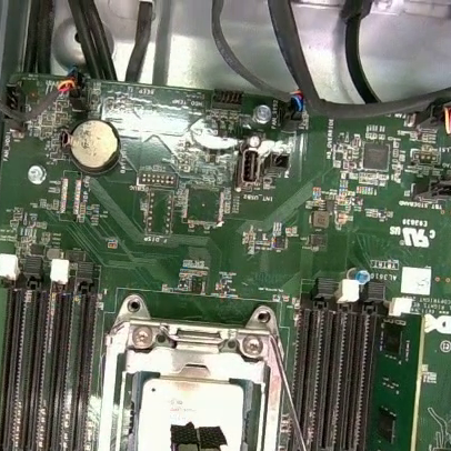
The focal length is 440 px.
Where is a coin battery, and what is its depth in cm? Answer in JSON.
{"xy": [92, 146], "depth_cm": 18.3}
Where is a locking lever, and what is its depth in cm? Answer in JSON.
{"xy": [294, 417], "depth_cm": 18.7}
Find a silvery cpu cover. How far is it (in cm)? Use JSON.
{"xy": [198, 347], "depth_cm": 18.3}
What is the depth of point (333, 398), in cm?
18.7
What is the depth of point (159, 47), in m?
0.206
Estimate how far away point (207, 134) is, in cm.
19.1
